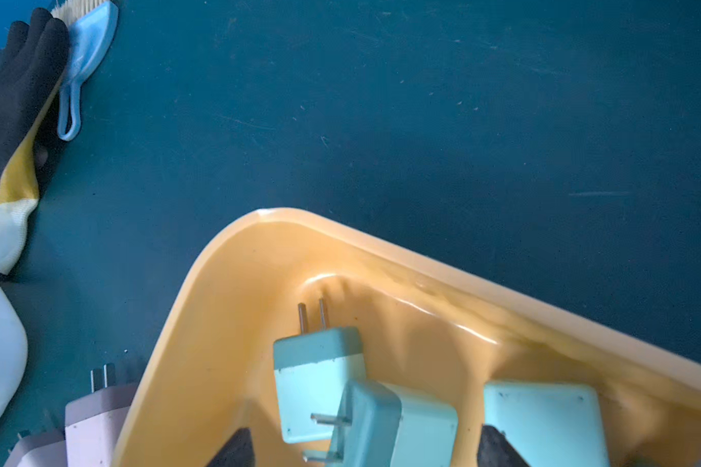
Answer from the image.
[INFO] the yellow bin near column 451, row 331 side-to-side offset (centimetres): right 4
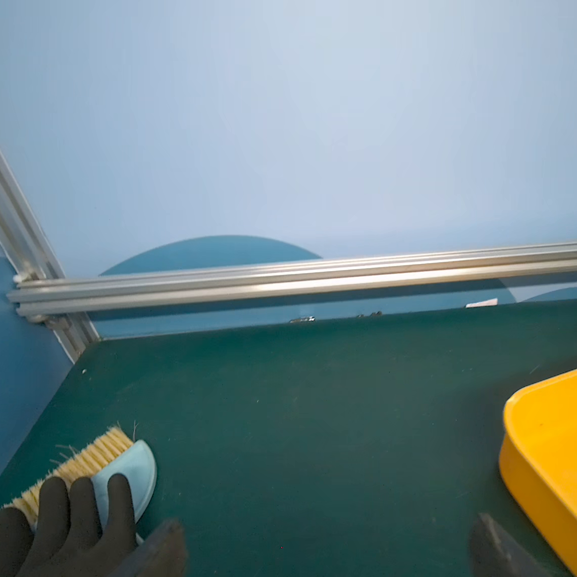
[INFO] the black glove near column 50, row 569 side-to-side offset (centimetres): left 18
